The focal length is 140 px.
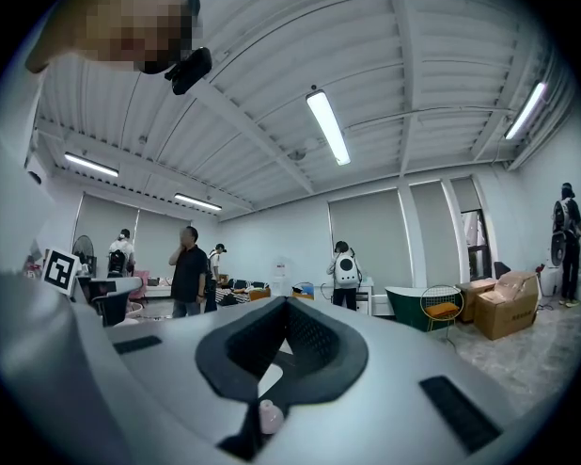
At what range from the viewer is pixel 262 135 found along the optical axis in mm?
1637

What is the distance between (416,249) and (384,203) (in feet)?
3.672

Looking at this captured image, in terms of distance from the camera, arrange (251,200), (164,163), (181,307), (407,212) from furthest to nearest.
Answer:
1. (251,200)
2. (407,212)
3. (164,163)
4. (181,307)

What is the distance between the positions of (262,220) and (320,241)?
1812mm

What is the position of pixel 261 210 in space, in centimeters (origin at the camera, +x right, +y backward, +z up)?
(-85.6, -415.1, 66.1)

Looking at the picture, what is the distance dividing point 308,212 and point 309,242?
733mm

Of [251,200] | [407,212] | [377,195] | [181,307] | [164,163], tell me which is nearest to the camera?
[181,307]

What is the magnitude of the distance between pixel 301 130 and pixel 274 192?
188.9cm

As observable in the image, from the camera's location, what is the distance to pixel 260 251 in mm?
3885

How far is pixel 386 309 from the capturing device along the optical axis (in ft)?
6.977

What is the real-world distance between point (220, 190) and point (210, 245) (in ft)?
7.828

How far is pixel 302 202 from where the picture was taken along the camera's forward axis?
352.8 cm

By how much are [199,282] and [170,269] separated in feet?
11.478

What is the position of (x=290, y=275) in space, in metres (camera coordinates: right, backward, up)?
(-0.010, -3.305, -1.021)

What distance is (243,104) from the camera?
1.233 m

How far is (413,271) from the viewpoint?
2.129 metres

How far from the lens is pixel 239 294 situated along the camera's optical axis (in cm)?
321.7

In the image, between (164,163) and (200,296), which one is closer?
(200,296)

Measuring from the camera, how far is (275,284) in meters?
3.140

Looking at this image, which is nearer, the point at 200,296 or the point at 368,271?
the point at 200,296

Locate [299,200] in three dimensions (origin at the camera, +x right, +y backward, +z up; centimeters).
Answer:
(23.0, -357.9, 80.9)

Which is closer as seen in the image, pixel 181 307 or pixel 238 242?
pixel 181 307

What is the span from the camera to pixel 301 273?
10.488 ft
